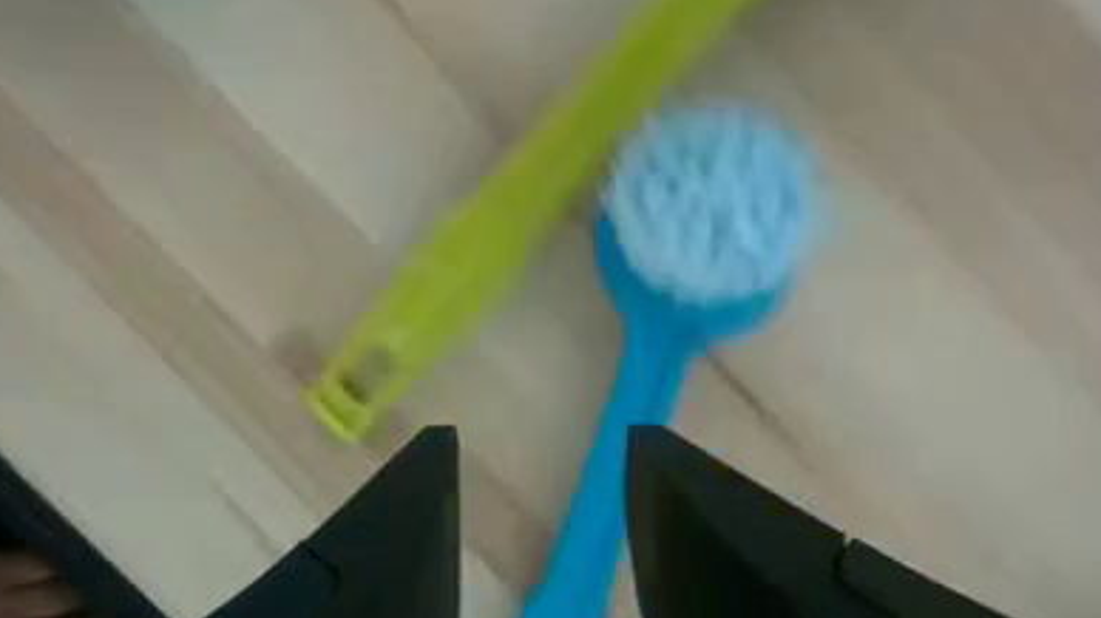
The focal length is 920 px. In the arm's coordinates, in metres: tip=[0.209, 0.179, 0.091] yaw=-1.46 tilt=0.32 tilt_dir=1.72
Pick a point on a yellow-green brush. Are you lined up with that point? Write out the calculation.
Yellow-green brush: pixel (537, 154)
Spot straight below the gripper: (653, 296)
Gap right in the image ≈ -0.028 m
Gap up in the image ≈ 0.021 m
Image right, in the arm's axes = (cos(yaw), sin(yaw)) = (cos(-1.46), sin(-1.46)) = (0.111, -0.994)
Image up, in the arm's axes = (-sin(yaw), cos(yaw)) = (0.994, 0.111)
Move = gap right × image right + gap up × image up = -0.028 × (0.111, -0.994) + 0.021 × (0.994, 0.111) = (0.018, 0.030) m
Goal = tip + move = (0.209, 0.179) + (0.018, 0.030) = (0.227, 0.209) m
Length of the move = √(0.018² + 0.030²) = 0.035 m
Lined up (within 0.02 m)? 0.035 ≥ 0.02, so no
